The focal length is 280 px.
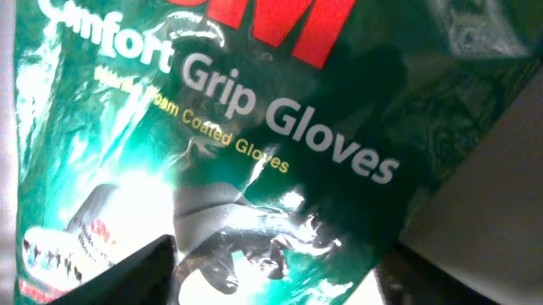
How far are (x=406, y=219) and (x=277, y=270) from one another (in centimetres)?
4.6

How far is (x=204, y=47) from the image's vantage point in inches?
3.32

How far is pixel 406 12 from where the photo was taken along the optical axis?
0.071 meters

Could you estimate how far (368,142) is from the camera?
80 mm

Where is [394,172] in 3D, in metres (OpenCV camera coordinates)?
(0.035, 0.006, 0.080)

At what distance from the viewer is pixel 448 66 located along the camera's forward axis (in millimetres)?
73

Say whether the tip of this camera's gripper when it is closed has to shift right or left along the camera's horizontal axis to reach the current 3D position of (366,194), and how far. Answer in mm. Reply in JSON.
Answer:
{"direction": "right", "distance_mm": 29}

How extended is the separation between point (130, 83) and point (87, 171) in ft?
0.130

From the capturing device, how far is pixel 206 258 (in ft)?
0.330

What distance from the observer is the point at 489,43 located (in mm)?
70

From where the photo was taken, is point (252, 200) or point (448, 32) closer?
point (448, 32)

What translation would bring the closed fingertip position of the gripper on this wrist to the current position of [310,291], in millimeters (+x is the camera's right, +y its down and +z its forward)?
(14, 15, 1)

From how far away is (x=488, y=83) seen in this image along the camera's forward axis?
0.072m

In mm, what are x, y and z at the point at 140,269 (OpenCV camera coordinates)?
(-36, 32, 75)

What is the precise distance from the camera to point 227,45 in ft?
0.271

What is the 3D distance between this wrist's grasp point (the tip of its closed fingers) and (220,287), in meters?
0.027

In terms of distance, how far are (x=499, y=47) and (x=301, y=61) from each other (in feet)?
0.166

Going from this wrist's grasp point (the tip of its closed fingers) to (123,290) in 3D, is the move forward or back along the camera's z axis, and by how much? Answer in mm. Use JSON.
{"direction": "back", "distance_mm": 28}

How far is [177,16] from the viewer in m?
0.083

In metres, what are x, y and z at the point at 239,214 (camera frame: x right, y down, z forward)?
(-0.012, 0.021, 0.094)

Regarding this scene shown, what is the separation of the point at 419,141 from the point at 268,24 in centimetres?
5.4

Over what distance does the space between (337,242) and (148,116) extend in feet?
0.245

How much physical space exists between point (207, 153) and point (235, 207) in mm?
20

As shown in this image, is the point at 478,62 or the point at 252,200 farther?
the point at 252,200

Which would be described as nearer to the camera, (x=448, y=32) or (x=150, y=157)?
(x=448, y=32)
